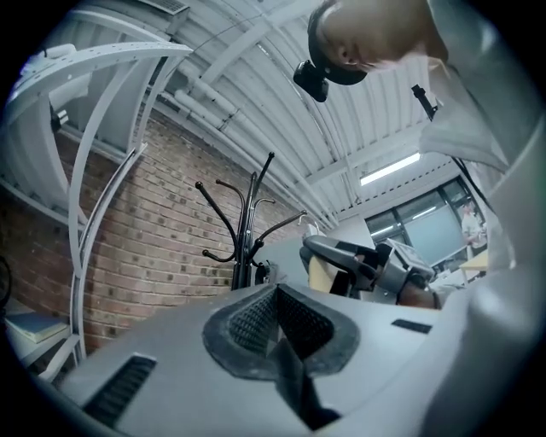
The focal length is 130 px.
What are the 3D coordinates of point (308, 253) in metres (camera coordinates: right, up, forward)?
(0.054, -0.056, 0.199)

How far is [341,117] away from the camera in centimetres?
130.4

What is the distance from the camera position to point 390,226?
2.915m

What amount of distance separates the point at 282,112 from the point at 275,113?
94 mm

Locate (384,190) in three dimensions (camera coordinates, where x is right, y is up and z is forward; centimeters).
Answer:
(290.8, 75.0, 277.1)

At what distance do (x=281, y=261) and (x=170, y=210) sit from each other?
734 mm

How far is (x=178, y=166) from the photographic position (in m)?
0.802

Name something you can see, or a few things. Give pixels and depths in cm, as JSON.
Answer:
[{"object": "rack", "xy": [243, 235], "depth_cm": 41.2}]

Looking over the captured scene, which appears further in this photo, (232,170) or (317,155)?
(317,155)

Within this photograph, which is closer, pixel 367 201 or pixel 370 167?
pixel 370 167

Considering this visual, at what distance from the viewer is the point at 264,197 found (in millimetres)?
1626

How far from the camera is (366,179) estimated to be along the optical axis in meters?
1.877

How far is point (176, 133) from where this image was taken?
84.6 centimetres

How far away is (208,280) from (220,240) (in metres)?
0.296

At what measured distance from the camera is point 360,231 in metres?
3.060

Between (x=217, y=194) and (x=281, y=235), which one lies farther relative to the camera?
(x=281, y=235)

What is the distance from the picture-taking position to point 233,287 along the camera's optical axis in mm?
331

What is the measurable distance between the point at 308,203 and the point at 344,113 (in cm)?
152.0
